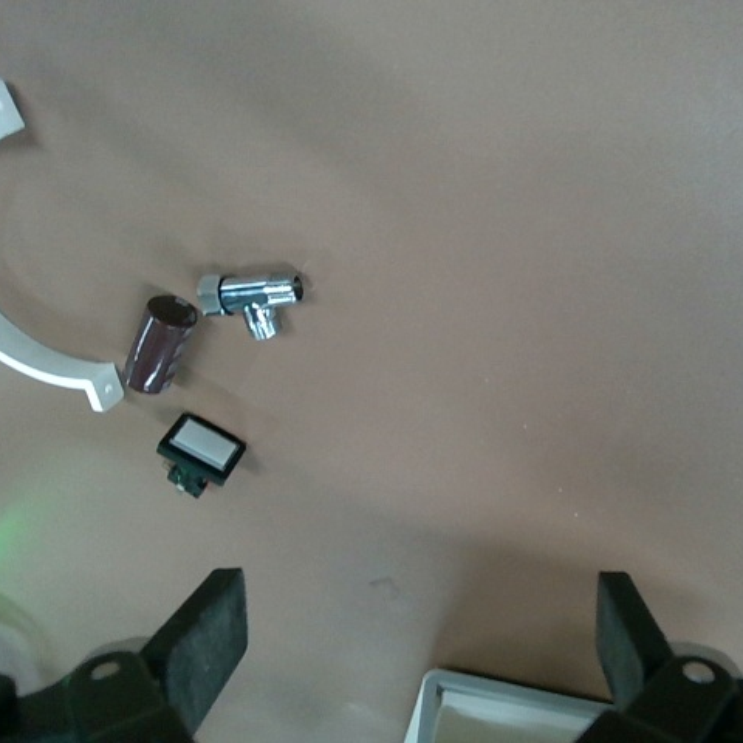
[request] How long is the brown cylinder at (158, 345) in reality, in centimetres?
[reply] roughly 6.7 centimetres
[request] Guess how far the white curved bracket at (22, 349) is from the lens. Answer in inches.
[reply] roughly 15.5 inches
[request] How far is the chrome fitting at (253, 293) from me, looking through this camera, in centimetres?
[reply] roughly 34.5 centimetres
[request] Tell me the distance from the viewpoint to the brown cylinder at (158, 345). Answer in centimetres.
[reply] roughly 36.2 centimetres
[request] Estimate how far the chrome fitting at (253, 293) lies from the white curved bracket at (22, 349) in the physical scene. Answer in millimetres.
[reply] roughly 180 millimetres
